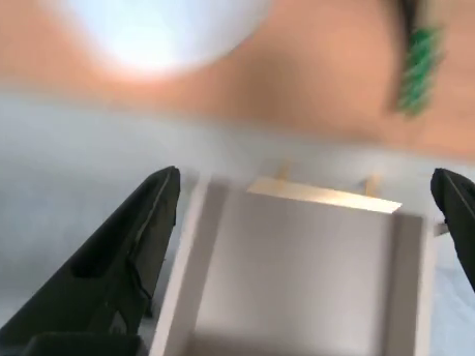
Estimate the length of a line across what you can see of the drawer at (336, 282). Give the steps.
Actual size ≈ 36.3 cm
Endpoints: (172, 270), (431, 290)
Apparent size = sqrt((431 - 172)^2 + (290 - 270)^2) = 260 px
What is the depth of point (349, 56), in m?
0.252
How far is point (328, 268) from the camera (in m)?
0.611
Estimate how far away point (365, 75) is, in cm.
25.0
